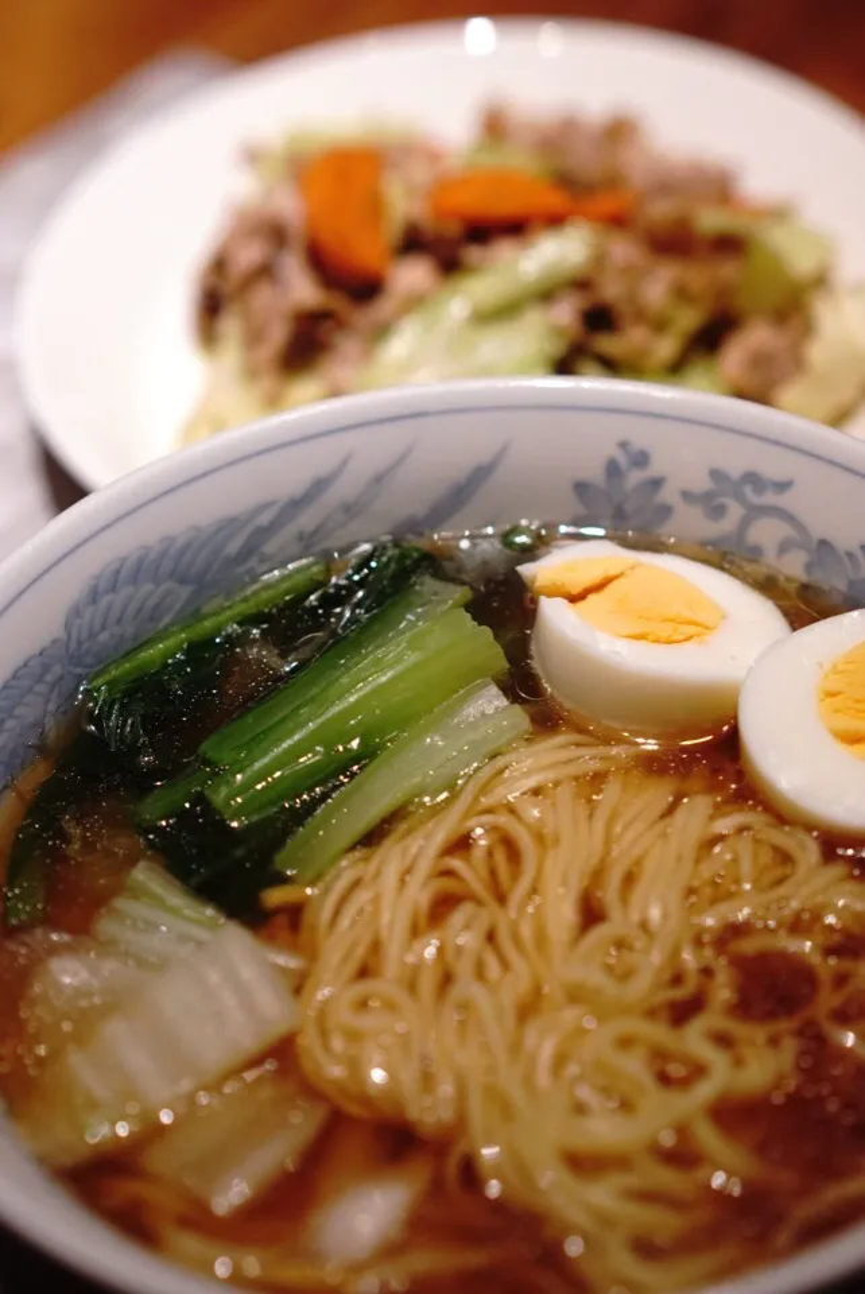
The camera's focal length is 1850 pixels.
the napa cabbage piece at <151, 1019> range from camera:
32.4 cm.
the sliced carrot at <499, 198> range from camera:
53.9 cm.
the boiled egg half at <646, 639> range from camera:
36.2 cm.
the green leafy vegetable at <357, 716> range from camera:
35.7 cm.
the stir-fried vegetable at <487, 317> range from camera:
53.0 cm.
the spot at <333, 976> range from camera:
33.7 cm.
